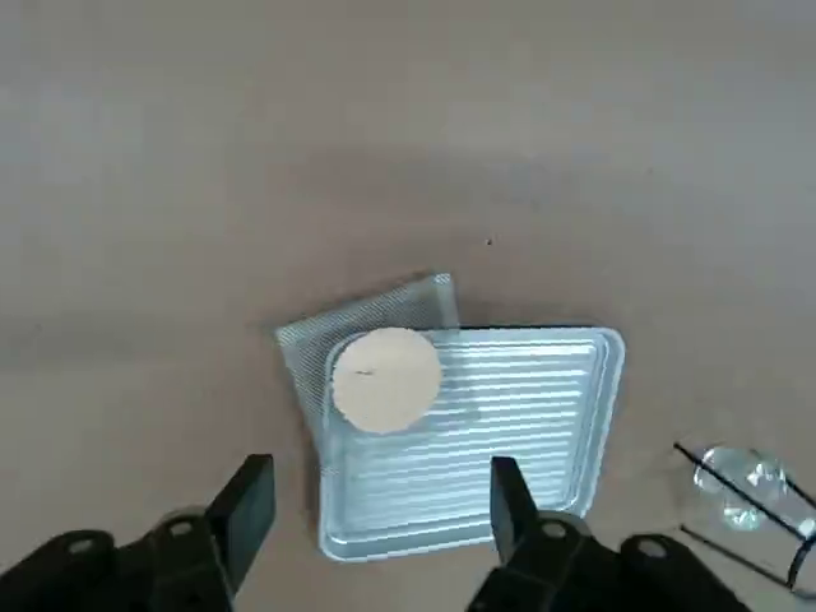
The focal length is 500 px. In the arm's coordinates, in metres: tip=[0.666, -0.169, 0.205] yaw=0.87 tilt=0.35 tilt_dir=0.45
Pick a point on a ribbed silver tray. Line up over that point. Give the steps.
Ribbed silver tray: at (528, 392)
Spot straight below the gripper: (308, 311)
Error right in the image ≈ 0.179 m
Error up in the image ≈ -0.088 m
Image right, in the arm's axes = (cos(yaw), sin(yaw)) = (cos(0.87), sin(0.87)) = (0.645, 0.764)
Image up, in the arm's axes = (-sin(yaw), cos(yaw)) = (-0.764, 0.645)
Move = error right · image right + error up · image up = 0.179 · (0.645, 0.764) + (-0.088) · (-0.764, 0.645) = (0.183, 0.080) m
New position = tip + move = (0.666, -0.169) + (0.183, 0.080) = (0.849, -0.089) m
Length of the move = √(0.183² + 0.080²) = 0.200 m
Already lined up (within 0.02 m)? 0.200 ≥ 0.02, so no
